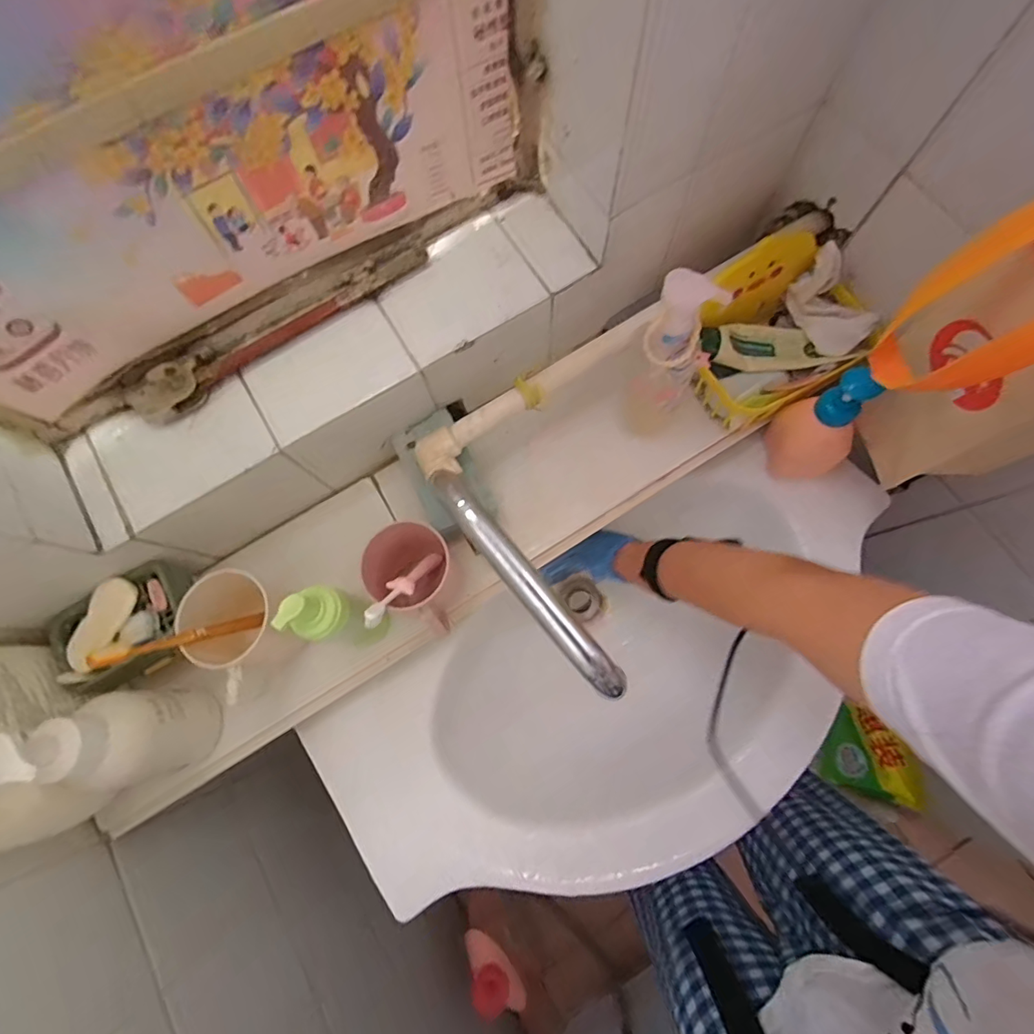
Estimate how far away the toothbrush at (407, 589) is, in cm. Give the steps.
Edges: (364, 625), (438, 555)
Actual size across the line of sight ≈ 9.6 cm
Size in the image = sqrt((438 - 364)^2 + (625 - 555)^2) = 102 px
Focal length ≈ 490 px
Depth = focal length * actual size / size in the image = 490 * 9.6 / 102 = 46.1 cm
